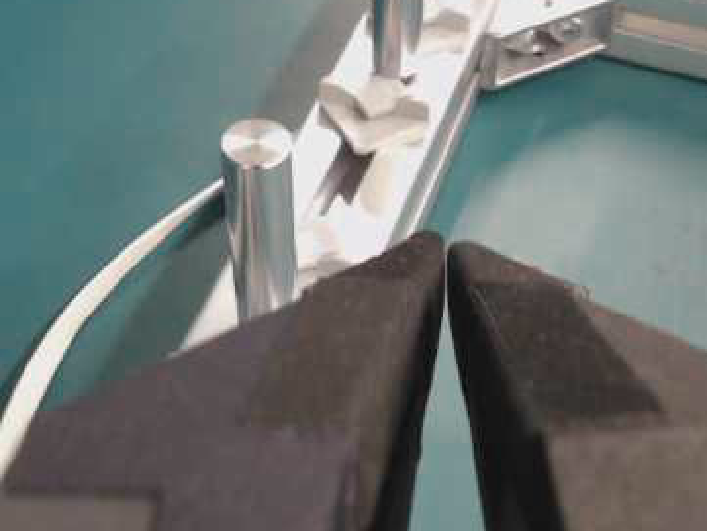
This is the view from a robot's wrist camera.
please estimate depth for the spot at pixel x=167, y=492
In inches, please.
=> 3.6 inches
How far from the camera would you say the spot at pixel x=96, y=214 is? In inches, please.
=> 11.7 inches
Depth estimate for the spot at pixel x=8, y=161, please. In inches, please.
=> 12.1 inches
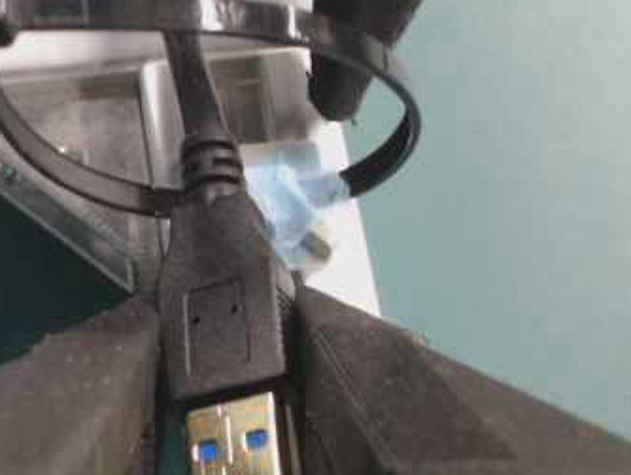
please estimate depth for the spot at pixel x=136, y=89
In inches, please.
=> 7.2 inches
How far from the camera would you say the spot at pixel x=444, y=301 is? In inches, please.
=> 8.1 inches
Depth estimate for the spot at pixel x=206, y=373, please. In inches, please.
=> 5.0 inches
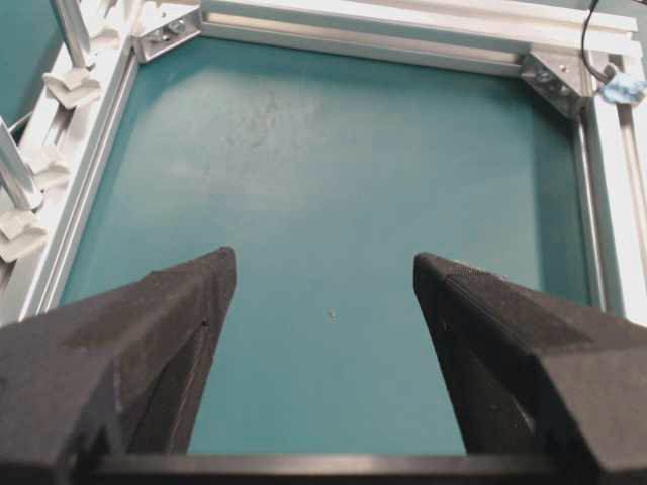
please estimate depth for the spot at pixel x=296, y=128
In inches, please.
=> 13.2 inches
How far from the camera would you say the spot at pixel x=197, y=154 is? In inches, please.
=> 12.7 inches
Depth estimate for the spot at pixel x=470, y=397, please. In inches, please.
=> 5.1 inches
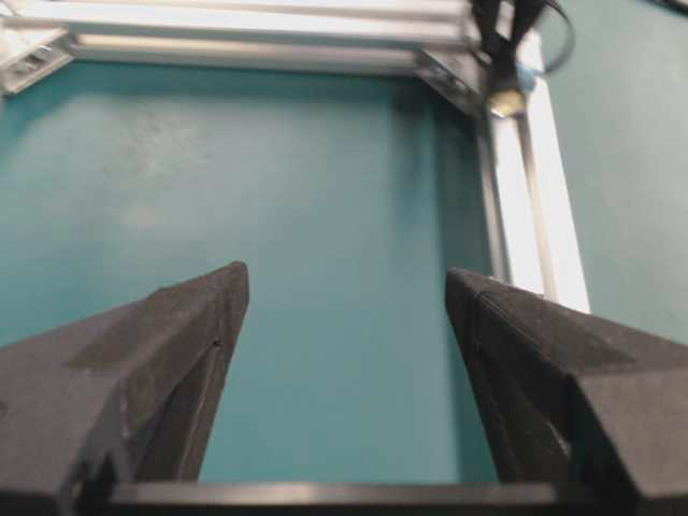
please estimate depth for the spot at pixel x=421, y=141
In inches, please.
=> 13.8 inches
How far from the camera would you say the spot at pixel x=674, y=70 is? In inches, please.
=> 15.4 inches
Depth estimate for the spot at pixel x=418, y=454, please. In inches, please.
=> 10.7 inches
